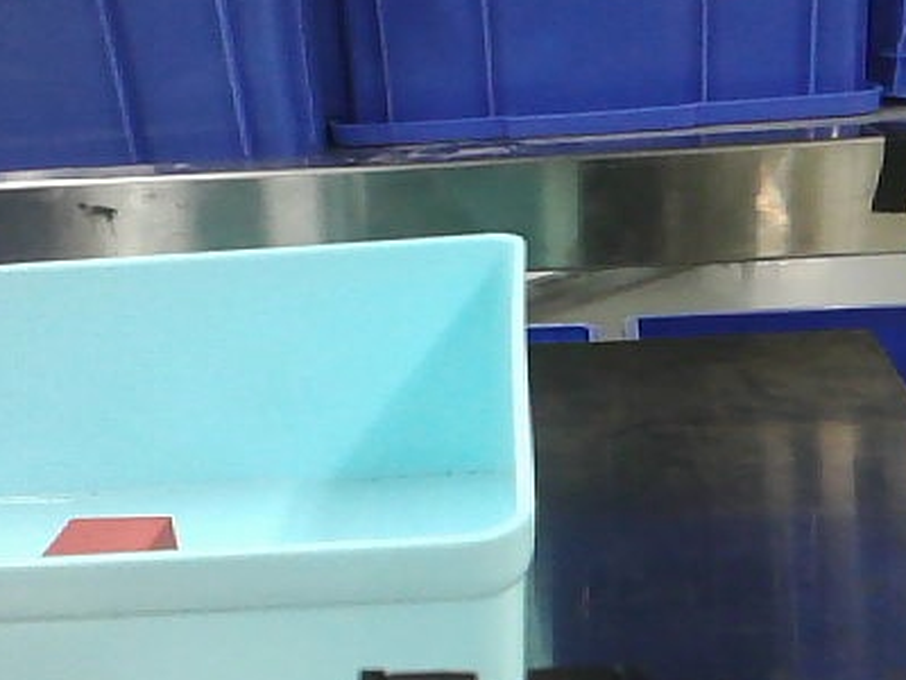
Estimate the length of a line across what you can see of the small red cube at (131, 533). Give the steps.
True span ~ 3.8 cm
Edge pixels: (54, 537), (174, 532)
Apparent span = sqrt((174 - 54)**2 + (537 - 532)**2) = 120 px
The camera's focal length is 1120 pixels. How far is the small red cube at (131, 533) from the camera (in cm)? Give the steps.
Distance = focal length * true span / apparent span = 1120 * 3.8 / 120 = 35.5 cm
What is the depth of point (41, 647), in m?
0.235
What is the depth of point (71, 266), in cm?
44.1
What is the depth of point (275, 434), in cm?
47.0
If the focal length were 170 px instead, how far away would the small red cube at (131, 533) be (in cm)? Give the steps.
Distance = focal length * true span / apparent span = 170 * 3.8 / 120 = 5.4 cm
